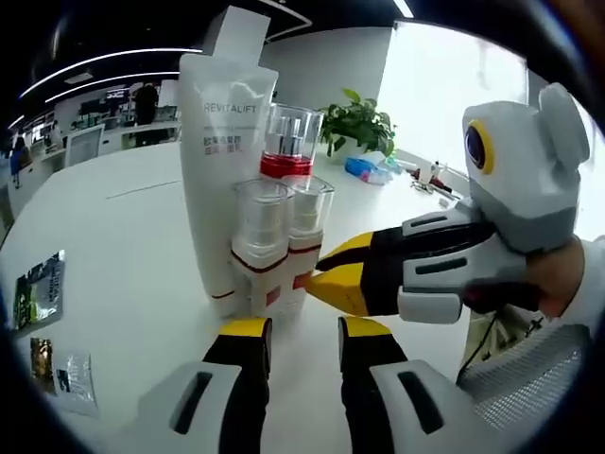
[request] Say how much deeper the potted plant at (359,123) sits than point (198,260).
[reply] 60.0cm.
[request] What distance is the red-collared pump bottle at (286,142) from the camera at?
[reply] 12.5cm.
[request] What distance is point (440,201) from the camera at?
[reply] 72.4cm.
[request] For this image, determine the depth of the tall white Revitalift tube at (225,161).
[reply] 9.4cm.
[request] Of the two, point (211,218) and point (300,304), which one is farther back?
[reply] Point (300,304).
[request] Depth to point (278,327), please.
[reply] 16.1cm.
